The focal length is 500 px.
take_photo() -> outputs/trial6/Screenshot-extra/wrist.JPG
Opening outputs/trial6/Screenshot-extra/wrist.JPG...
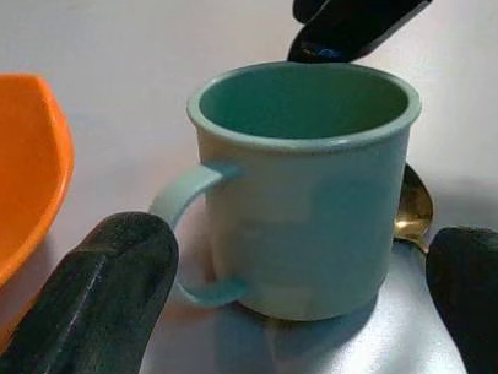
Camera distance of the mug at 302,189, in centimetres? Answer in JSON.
{"answer_cm": 16.2}
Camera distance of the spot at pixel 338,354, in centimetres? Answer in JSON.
{"answer_cm": 18.8}
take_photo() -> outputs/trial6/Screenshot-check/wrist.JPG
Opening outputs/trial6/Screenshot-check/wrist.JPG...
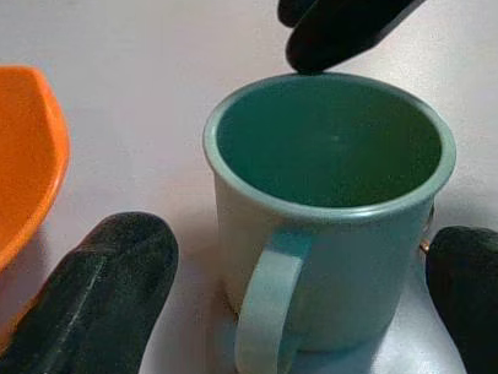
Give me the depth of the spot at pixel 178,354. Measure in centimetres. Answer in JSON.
{"answer_cm": 19.0}
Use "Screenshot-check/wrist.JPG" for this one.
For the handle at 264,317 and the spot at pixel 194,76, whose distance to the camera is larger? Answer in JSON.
{"answer": "spot at pixel 194,76"}
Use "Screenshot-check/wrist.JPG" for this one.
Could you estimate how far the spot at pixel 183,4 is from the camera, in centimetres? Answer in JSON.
{"answer_cm": 45.7}
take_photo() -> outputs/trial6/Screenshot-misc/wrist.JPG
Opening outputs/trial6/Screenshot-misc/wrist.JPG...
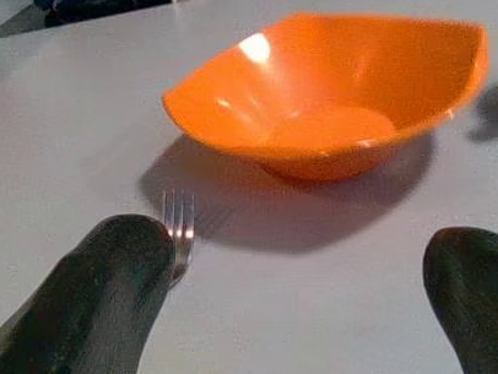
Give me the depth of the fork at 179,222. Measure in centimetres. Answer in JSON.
{"answer_cm": 29.8}
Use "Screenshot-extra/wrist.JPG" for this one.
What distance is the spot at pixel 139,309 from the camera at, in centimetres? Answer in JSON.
{"answer_cm": 8.2}
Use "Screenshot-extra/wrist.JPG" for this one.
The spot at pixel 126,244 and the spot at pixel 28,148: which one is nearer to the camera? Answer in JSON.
{"answer": "spot at pixel 126,244"}
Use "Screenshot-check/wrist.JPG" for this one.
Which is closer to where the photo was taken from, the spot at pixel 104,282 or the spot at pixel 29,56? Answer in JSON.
{"answer": "spot at pixel 104,282"}
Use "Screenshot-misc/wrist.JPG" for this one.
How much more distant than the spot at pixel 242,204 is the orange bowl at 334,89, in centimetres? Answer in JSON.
{"answer_cm": 6.2}
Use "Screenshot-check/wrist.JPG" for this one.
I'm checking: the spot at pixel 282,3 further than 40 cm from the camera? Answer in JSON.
{"answer": false}
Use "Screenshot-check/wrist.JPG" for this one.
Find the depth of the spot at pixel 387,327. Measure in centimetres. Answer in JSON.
{"answer_cm": 19.6}
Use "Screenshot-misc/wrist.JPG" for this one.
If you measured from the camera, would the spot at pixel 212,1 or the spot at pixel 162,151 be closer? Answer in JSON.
{"answer": "spot at pixel 162,151"}
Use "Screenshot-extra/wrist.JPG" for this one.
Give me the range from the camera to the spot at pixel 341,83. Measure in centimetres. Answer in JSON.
{"answer_cm": 20.9}
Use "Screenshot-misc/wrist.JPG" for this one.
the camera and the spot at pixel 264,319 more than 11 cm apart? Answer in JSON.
{"answer": true}
